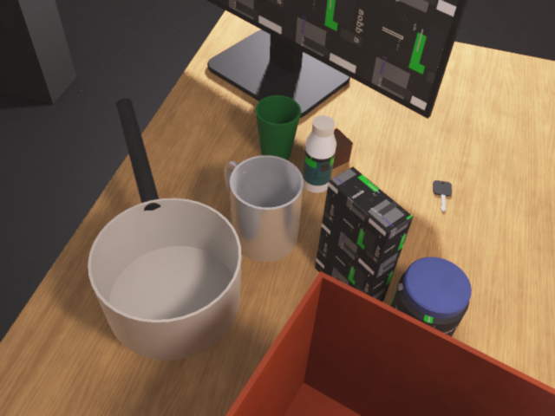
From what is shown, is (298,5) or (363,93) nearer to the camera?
(298,5)

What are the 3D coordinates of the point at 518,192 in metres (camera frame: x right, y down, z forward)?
(0.361, -0.023, 0.850)

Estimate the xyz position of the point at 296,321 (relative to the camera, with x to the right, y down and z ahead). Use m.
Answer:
(0.015, 0.092, 0.458)

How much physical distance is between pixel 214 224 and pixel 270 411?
0.249m

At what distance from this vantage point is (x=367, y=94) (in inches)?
38.92

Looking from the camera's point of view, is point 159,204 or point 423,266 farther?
point 159,204

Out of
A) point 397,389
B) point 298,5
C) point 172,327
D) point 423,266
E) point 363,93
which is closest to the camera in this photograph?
point 397,389

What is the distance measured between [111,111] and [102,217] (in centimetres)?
152.2

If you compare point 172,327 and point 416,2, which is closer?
point 172,327

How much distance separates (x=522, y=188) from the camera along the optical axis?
856 mm

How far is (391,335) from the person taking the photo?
482mm

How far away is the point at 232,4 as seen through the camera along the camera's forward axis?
0.989m

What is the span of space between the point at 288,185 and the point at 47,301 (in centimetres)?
33.6

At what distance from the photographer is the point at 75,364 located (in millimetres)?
649

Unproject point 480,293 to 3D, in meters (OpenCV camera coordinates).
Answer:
(0.263, 0.111, 0.733)

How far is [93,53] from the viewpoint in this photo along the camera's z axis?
8.014 feet

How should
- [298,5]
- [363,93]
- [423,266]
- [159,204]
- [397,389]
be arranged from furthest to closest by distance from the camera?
1. [363,93]
2. [298,5]
3. [159,204]
4. [423,266]
5. [397,389]

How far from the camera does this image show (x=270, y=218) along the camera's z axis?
2.238ft

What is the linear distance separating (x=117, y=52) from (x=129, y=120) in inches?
73.44

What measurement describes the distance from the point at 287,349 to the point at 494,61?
81.5cm

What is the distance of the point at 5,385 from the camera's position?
63.0 cm

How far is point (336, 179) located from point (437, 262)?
0.150 meters

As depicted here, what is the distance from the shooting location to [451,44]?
74.4 centimetres
